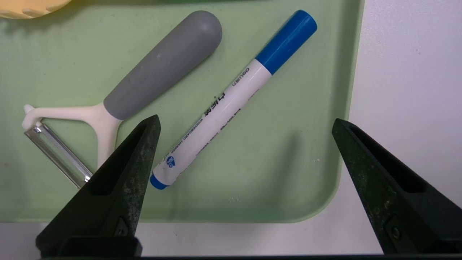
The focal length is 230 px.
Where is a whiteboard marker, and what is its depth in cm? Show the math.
Pixel: (231, 100)
Opposite edges: (153, 185), (310, 16)
Span in pixels = √((310 - 153)² + (185 - 16)²) = 231 px
Actual span ≈ 14.6 cm
Depth = focal length · actual span / span in pixels = 230 · 14.6 / 231 = 14.5 cm
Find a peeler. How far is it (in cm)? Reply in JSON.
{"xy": [158, 72], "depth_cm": 13.8}
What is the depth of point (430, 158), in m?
0.171
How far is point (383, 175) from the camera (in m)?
0.082
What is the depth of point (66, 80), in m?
0.155
